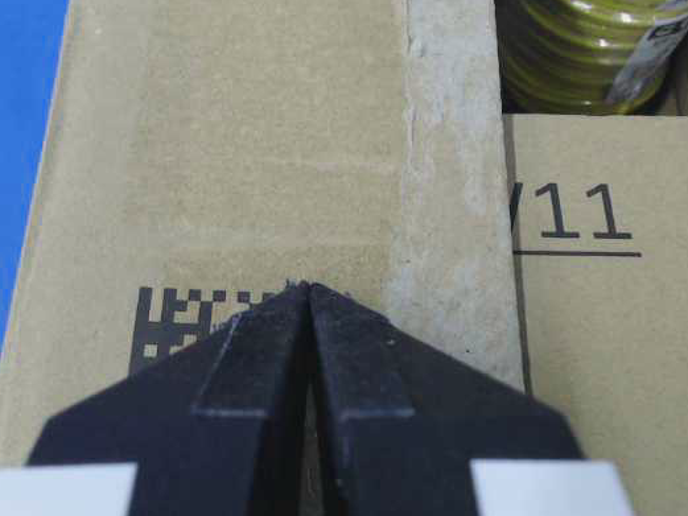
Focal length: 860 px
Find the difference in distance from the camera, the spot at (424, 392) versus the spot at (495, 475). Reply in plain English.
With the spot at (495, 475) set to zero depth, the spot at (424, 392) sits at 22mm.

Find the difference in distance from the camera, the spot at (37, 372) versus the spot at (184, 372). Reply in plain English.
With the spot at (184, 372) set to zero depth, the spot at (37, 372) sits at 39mm.

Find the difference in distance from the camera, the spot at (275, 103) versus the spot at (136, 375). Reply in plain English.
With the spot at (136, 375) set to zero depth, the spot at (275, 103) sits at 68mm.

